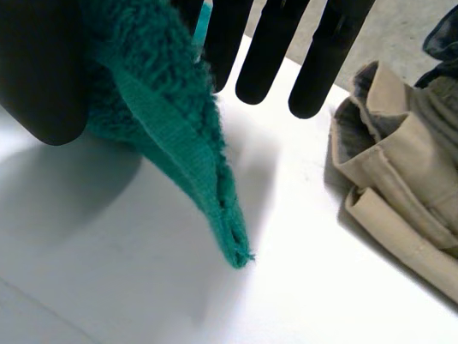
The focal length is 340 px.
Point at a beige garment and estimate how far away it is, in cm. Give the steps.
Position in the image: (433, 264)
Edges: (400, 259), (419, 235)
Size in pixels = √((419 - 400)² + (259 - 235)²) = 31 px
Real size ≈ 1.4 cm
Depth = focal length × real size / size in pixels = 340 × 1.4 / 31 = 15.4 cm
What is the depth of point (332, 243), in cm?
15.3
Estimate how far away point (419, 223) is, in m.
0.15
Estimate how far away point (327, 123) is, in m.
0.31
